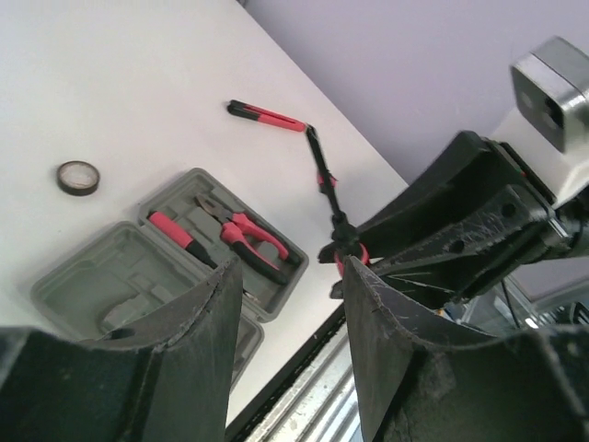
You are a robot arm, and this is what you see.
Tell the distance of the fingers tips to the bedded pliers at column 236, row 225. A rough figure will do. 0.33 metres
